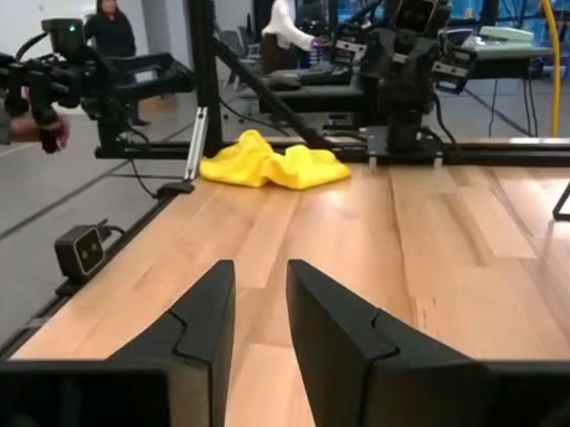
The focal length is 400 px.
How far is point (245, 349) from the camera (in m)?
0.338
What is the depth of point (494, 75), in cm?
99.9
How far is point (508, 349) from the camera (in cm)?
31.5
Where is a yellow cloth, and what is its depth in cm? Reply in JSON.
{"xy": [248, 165], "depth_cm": 68.6}
